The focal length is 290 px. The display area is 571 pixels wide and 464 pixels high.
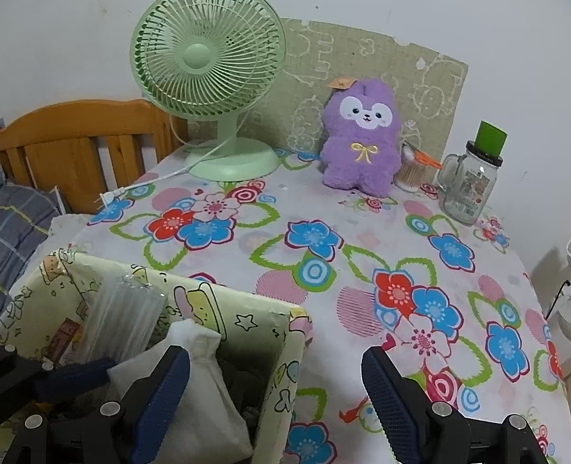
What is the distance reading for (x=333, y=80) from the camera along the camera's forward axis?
506mm

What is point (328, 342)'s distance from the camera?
9.74 inches

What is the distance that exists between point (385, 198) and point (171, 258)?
35.7 cm

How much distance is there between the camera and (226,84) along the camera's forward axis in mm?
344

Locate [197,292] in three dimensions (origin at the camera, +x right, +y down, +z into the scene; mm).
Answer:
(-52, 35, 161)

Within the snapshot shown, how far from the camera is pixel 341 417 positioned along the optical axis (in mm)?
190

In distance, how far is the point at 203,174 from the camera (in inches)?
18.53

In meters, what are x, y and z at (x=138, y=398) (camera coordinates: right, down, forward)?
(-0.046, 0.050, 0.070)

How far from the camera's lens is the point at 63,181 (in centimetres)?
72.2

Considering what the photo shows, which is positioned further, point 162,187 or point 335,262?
point 162,187

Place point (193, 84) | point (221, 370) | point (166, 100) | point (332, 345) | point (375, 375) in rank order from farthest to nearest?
1. point (166, 100)
2. point (193, 84)
3. point (332, 345)
4. point (221, 370)
5. point (375, 375)

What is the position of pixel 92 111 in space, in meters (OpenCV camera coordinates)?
(-0.484, -0.333, 0.571)

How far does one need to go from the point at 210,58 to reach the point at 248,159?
0.687 ft

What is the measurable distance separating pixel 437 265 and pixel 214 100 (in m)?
0.379

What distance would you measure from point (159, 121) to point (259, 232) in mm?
406

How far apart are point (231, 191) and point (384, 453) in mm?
401

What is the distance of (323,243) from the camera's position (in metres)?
0.360

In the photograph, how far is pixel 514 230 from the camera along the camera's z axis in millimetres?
570

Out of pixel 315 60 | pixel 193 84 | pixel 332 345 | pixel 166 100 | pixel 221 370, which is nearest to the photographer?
pixel 221 370

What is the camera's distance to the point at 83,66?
1.712 ft

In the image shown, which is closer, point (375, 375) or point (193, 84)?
point (375, 375)

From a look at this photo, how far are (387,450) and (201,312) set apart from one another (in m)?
0.181

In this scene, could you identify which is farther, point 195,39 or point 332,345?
point 195,39
